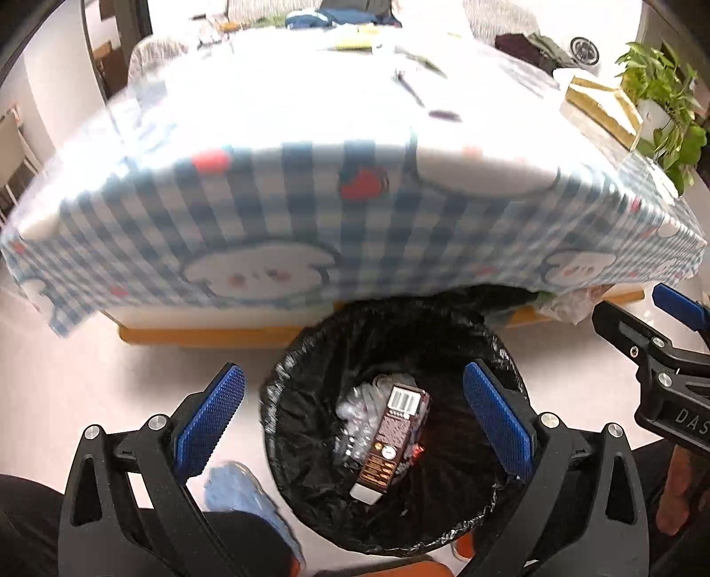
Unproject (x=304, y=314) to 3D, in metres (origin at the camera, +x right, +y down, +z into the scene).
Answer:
(-0.057, 0.027, 0.322)

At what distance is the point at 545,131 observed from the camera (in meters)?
0.154

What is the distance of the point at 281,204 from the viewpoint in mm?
141

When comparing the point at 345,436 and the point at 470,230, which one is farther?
the point at 345,436

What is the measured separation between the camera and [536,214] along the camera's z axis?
15.6 centimetres

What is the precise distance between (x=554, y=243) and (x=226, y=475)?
58.2 cm

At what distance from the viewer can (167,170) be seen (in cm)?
10.9

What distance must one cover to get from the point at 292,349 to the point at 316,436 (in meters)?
0.150

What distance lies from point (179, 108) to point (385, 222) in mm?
189

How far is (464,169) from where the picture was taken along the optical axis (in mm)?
126

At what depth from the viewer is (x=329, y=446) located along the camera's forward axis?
0.383 metres

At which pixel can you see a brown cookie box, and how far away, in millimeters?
[391,440], 323 millimeters

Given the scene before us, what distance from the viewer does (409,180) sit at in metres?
0.133

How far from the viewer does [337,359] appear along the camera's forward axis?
1.044ft

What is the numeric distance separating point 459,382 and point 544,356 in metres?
0.385

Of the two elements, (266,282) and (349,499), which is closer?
(266,282)

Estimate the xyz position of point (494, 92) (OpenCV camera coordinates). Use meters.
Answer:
(0.138, -0.193, 0.186)

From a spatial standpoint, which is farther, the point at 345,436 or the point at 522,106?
the point at 345,436

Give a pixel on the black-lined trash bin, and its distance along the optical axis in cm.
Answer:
(497, 355), 27.2 cm

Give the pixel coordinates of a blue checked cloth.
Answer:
(289, 200)
